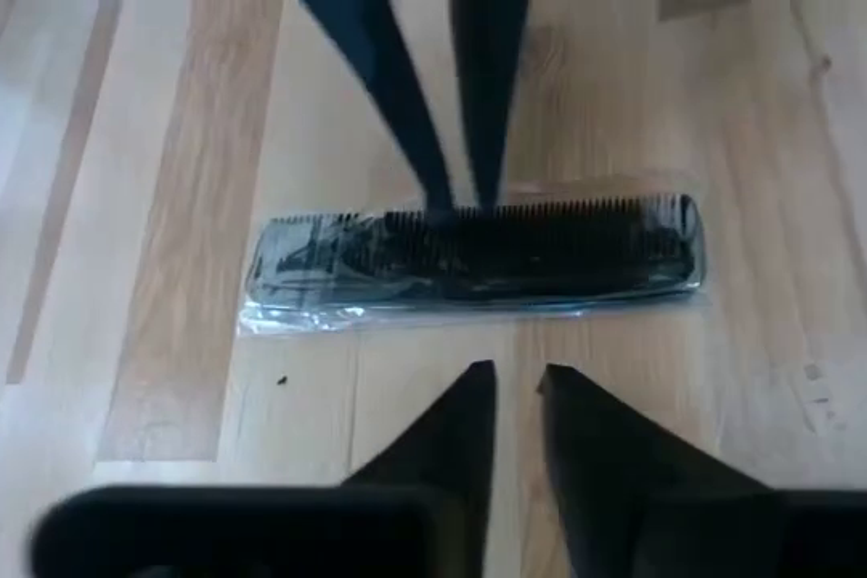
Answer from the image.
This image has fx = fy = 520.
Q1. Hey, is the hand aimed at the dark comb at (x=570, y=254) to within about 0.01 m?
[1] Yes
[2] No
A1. [2] No

